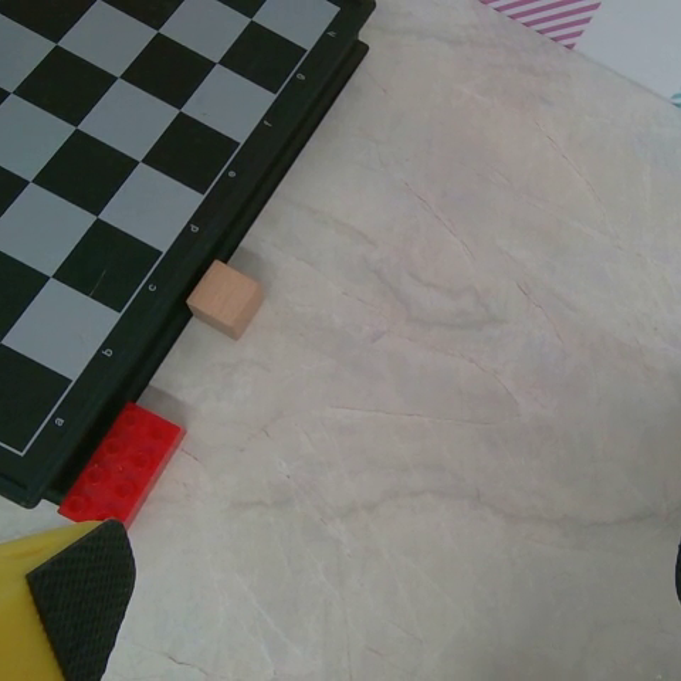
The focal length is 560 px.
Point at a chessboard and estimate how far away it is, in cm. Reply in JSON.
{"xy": [82, 185], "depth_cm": 29.9}
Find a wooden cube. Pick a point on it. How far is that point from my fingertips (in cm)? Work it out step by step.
Where the fingertips would meet: pixel (405, 553), depth: about 9.3 cm
Wooden cube: pixel (226, 300), depth: about 30.7 cm
Forward = object depth - fingertip depth = 30.7 - 9.3 = 21.4 cm
Right of the fingertips: about -9.7 cm
Down from the fingertips: about -5.8 cm
Distance = sqrt(forward^2 + right^2 + down^2) = sqrt(21.4^2 + (-9.7)^2 + (-5.8)^2) = 24.2 cm
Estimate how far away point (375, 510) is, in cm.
32.2
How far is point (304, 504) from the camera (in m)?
0.316
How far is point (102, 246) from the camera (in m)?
0.292
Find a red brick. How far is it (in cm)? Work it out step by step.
Position in the image: (121, 464)
Opposite edges: (94, 454), (151, 489)
Span in pixels = sqrt((151 - 94)^2 + (489 - 454)^2) = 67 px
Real span: about 3.4 cm
Distance from the camera = focal length * real span / span in pixels = 560 * 3.4 / 67 = 28.4 cm
